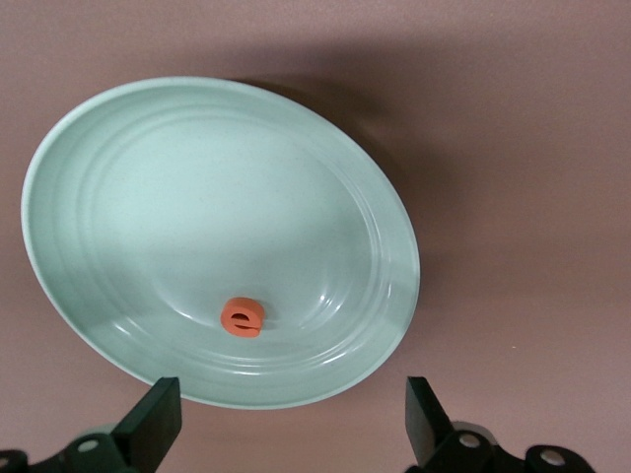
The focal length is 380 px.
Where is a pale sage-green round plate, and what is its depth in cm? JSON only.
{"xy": [89, 177], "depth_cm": 18.7}
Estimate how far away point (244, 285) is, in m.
0.221
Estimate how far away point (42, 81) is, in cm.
17.5
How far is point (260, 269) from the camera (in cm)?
21.5
